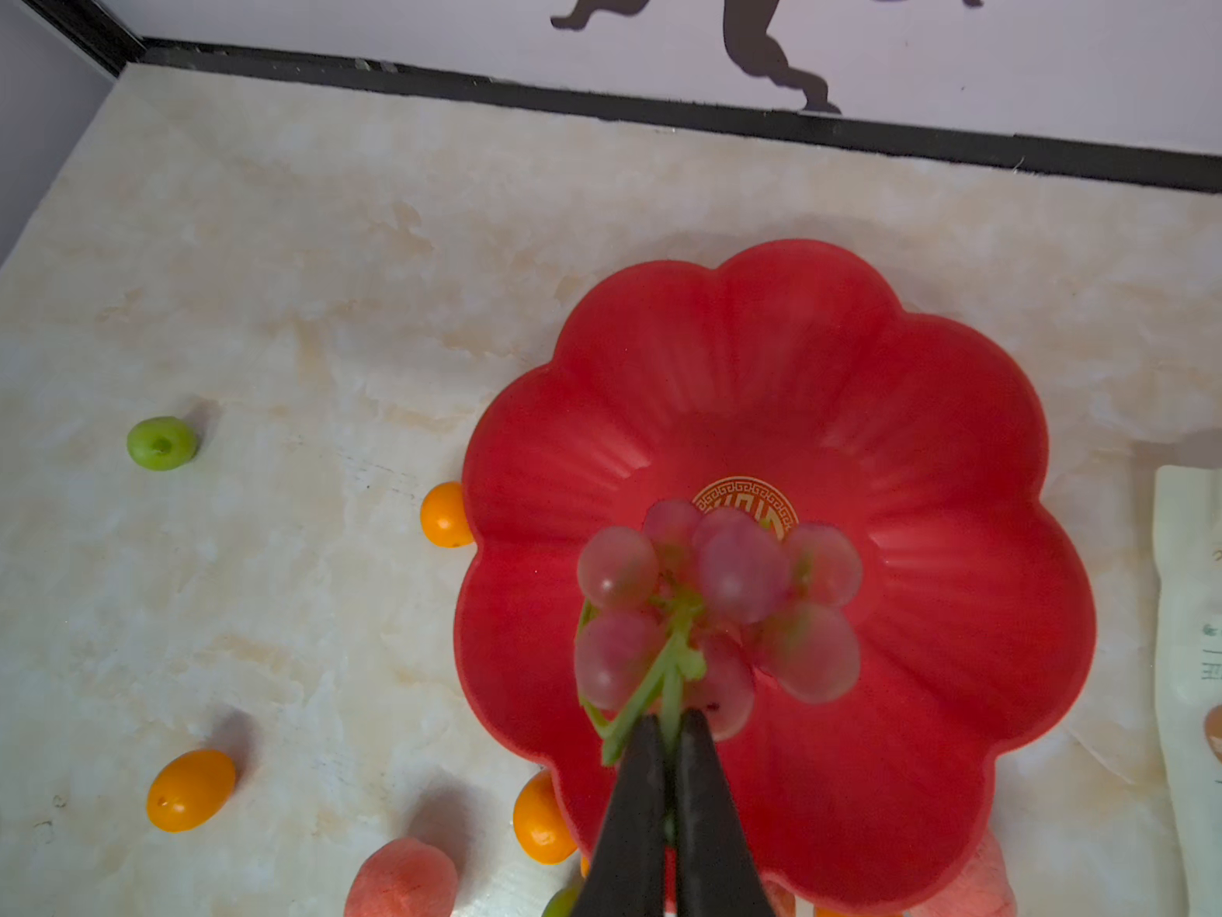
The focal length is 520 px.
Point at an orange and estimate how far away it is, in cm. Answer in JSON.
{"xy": [190, 790], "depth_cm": 24.9}
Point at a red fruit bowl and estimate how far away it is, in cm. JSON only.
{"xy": [755, 383], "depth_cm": 27.5}
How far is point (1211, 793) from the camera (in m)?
0.198
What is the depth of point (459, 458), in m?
0.300
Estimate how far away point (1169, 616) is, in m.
0.215
